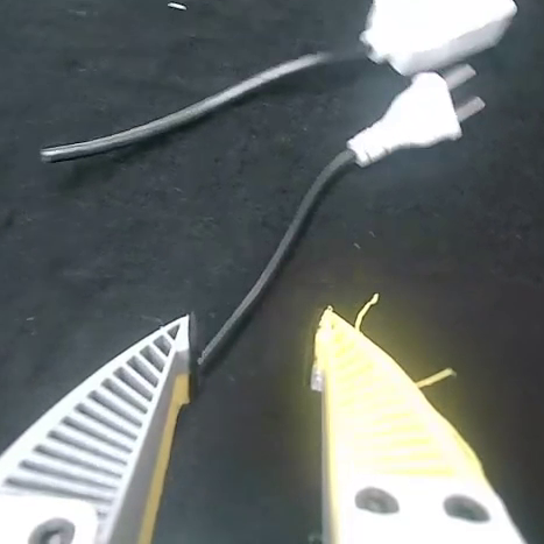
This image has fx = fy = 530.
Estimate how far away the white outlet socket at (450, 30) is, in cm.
21.0
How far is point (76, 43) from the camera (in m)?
0.204
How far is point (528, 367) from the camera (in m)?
0.168
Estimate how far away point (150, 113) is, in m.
0.194
